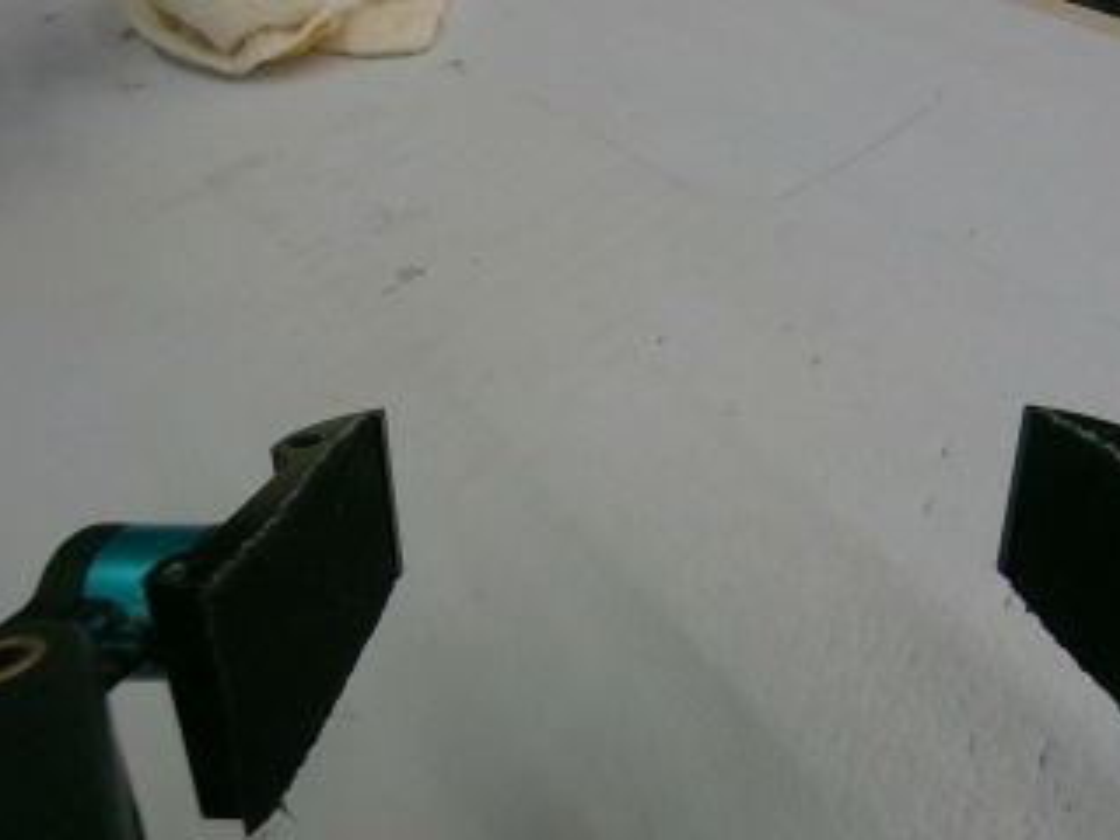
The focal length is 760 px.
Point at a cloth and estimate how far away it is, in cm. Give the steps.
Position in the image: (225, 36)
Edges: (145, 38), (435, 38)
Apparent size = 435 - 145 = 290 px
Physical size: about 12.5 cm
Distance = focal length * physical size / apparent size = 760 * 12.5 / 290 = 32.8 cm
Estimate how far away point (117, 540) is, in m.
0.074
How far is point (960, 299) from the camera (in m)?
0.232
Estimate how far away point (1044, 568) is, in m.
0.095
